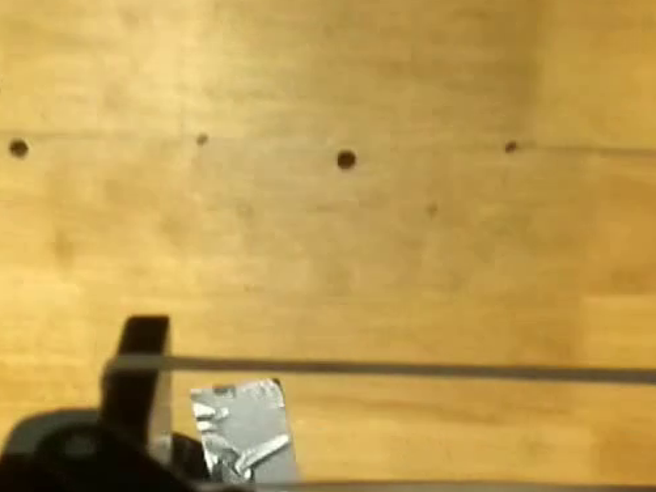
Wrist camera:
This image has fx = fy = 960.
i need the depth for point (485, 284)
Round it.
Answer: 49 cm
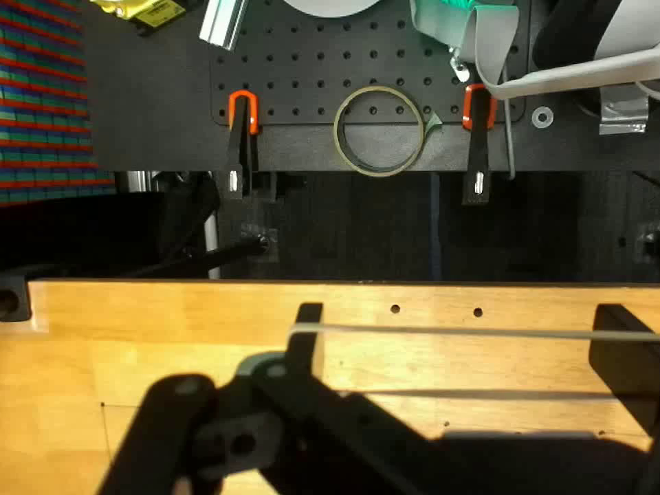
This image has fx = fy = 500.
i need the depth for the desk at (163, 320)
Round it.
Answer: 55 cm
